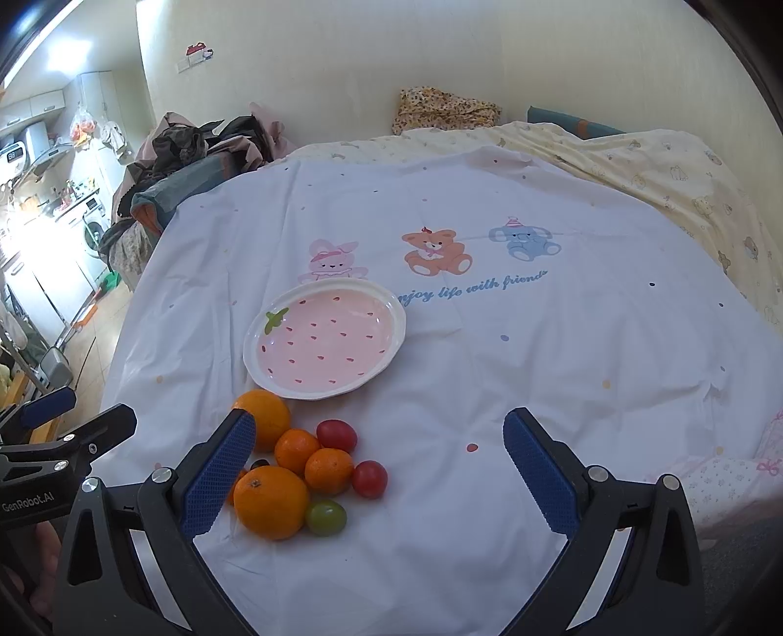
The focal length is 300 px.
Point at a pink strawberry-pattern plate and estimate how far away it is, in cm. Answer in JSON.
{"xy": [327, 336], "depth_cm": 37.8}
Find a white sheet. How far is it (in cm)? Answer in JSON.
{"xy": [634, 372], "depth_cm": 24.5}
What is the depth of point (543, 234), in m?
0.467
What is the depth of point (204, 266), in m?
0.499
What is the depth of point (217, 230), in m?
0.564
